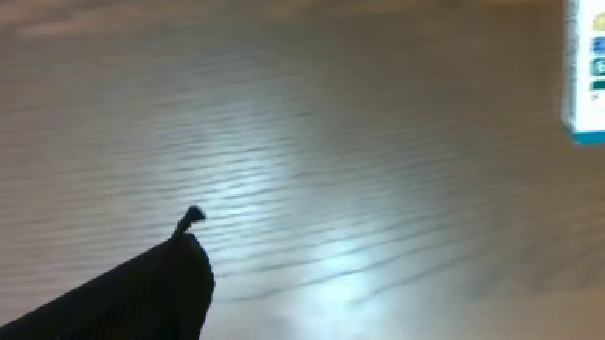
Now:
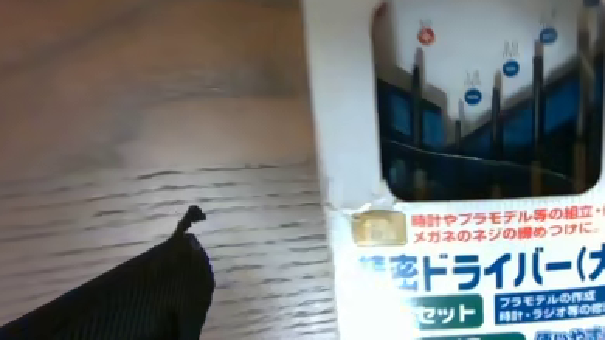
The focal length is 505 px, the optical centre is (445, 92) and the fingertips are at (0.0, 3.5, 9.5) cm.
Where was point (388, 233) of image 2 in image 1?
out of view
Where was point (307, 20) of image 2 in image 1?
out of view
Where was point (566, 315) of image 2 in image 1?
out of view
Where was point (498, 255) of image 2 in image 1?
out of view
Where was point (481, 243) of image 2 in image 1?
out of view
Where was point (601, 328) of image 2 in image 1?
out of view
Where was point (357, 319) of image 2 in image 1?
[589, 69]
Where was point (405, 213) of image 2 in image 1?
out of view
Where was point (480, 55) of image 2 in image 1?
out of view
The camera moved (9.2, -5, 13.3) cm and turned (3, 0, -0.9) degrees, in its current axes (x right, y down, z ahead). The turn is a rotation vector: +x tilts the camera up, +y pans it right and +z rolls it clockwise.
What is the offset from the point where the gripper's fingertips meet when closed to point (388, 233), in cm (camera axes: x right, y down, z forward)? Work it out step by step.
Same point in image 1: out of view, so can't triangulate
Estimated depth ≈ 11.3 cm
Right of the camera = (x - centre x) * depth / focal length = (388 - 445) * 11.3 / 505 = -1.3 cm
Down from the camera = (y - centre y) * depth / focal length = (233 - 92) * 11.3 / 505 = 3.2 cm
Offset = (right, down, depth) - fingertips = (-1.3, 3.2, 11.3) - (0.0, 3.5, 9.5) = (-1.3, -0.3, 1.8) cm
Between the fingers? no
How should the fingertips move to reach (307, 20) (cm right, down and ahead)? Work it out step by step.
Same point in image 1: out of view, so can't triangulate
Estimated depth ≈ 10.2 cm
Right of the camera = (x - centre x) * depth / focal length = (307 - 445) * 10.2 / 505 = -2.8 cm
Down from the camera = (y - centre y) * depth / focal length = (20 - 92) * 10.2 / 505 = -1.5 cm
Offset = (right, down, depth) - fingertips = (-2.8, -1.5, 10.2) - (0.0, 3.5, 9.5) = (-2.8, -5.0, 0.7) cm
Between the fingers? no
